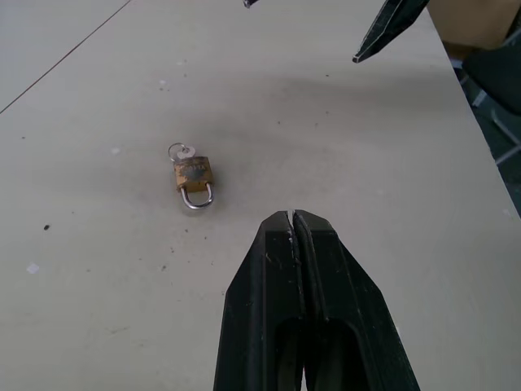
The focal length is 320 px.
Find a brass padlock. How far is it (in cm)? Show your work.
Position in the image: (192, 170)
Endpoints: (176, 178), (210, 170)
Apparent span = sqrt((210 - 176)**2 + (178 - 170)**2) = 35 px
Real span ~ 2.2 cm
Depth = focal length * real span / apparent span = 320 * 2.2 / 35 = 20.1 cm
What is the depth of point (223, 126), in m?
0.250
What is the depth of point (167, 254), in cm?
17.7
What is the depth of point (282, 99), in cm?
27.8
